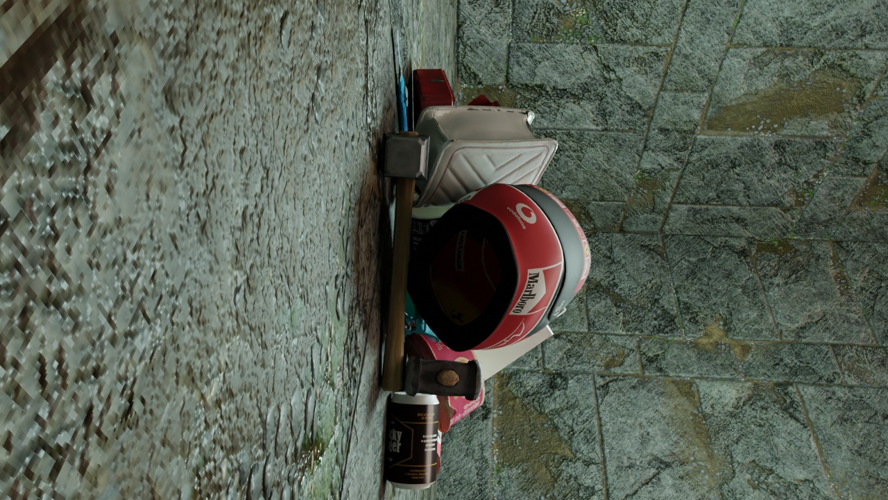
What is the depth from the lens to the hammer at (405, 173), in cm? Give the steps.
Opposite edges: (408, 131), (383, 390)
Physical span across the line of sight ≈ 32.2 cm
Span in the image = √((408 − 383)² + (390 − 131)²) = 260 px
Focal length ≈ 640 px
Distance = focal length × physical span / span in the image = 640 × 32.2 / 260 = 79.3 cm
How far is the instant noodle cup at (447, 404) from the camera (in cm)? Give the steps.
Opposite edges: (407, 335), (448, 430)
Physical span across the line of sight ≈ 17.7 cm
Span in the image = √((448 − 407)² + (430 − 335)²) = 103 px
Distance = focal length × physical span / span in the image = 640 × 17.7 / 103 = 110.0 cm
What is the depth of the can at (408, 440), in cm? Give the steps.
Opposite edges: (417, 393), (413, 489)
Physical span across the line of sight ≈ 13.8 cm
Span in the image = √((417 − 413)² + (489 − 393)²) = 96 px
Distance = focal length × physical span / span in the image = 640 × 13.8 / 96 = 92.0 cm
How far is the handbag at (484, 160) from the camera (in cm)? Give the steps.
Opposite edges: (429, 148), (556, 148)
Physical span across the line of sight ≈ 18.2 cm
Span in the image = 556 − 429 = 127 px
Distance = focal length × physical span / span in the image = 640 × 18.2 / 127 = 91.7 cm
